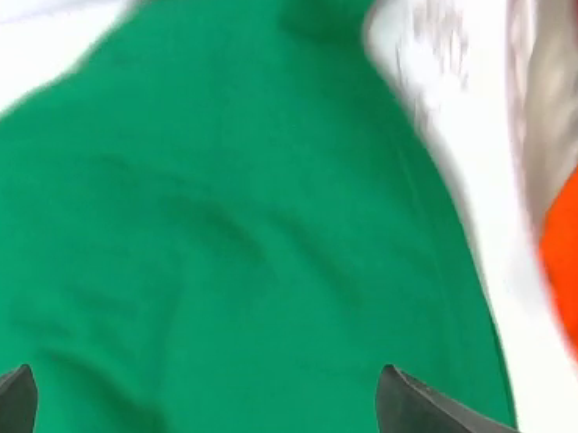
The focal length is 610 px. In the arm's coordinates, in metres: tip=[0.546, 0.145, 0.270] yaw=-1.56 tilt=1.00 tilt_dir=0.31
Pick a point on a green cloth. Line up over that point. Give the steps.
Green cloth: at (183, 268)
Spot straight below the gripper: (375, 359)
Offset right in the picture ≈ -0.129 m
Offset up in the picture ≈ 0.063 m
Picture right, in the arm's axes = (cos(yaw), sin(yaw)) = (cos(-1.56), sin(-1.56)) = (0.011, -1.000)
Picture up, in the arm's axes = (-sin(yaw), cos(yaw)) = (1.000, 0.011)
Move = offset right × picture right + offset up × picture up = -0.129 × (0.011, -1.000) + 0.063 × (1.000, 0.011) = (0.062, 0.130) m
Target = tip + move = (0.546, 0.145) + (0.062, 0.130) = (0.608, 0.275) m
Distance to move = √(0.062² + 0.130²) = 0.144 m
Lined up before the move (within 0.02 m)? 0.144 ≥ 0.02, so no
